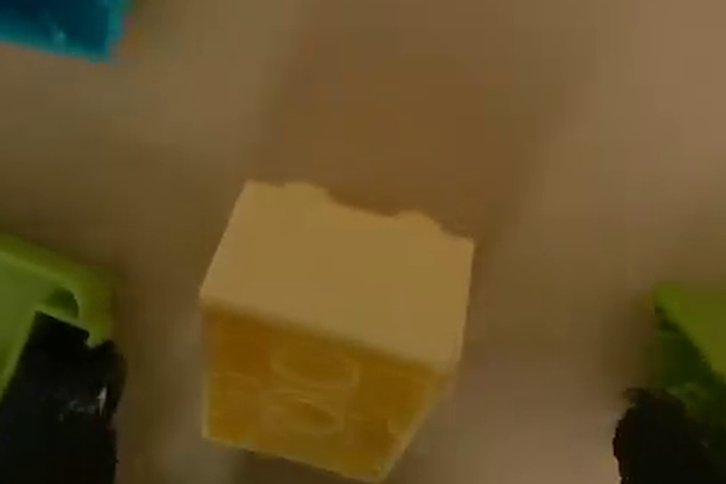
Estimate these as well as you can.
**Question:** My fingers vs the yellow block located at (x=333, y=321): how far apart, left to right?
**Answer:** Best guess: 0.3 centimeters to the left.

**Question:** For the yellow block located at (x=333, y=321), give the up-or-down offset from the gripper's boresight in the wrist image.
**Answer:** Go 1.8 centimeters up.

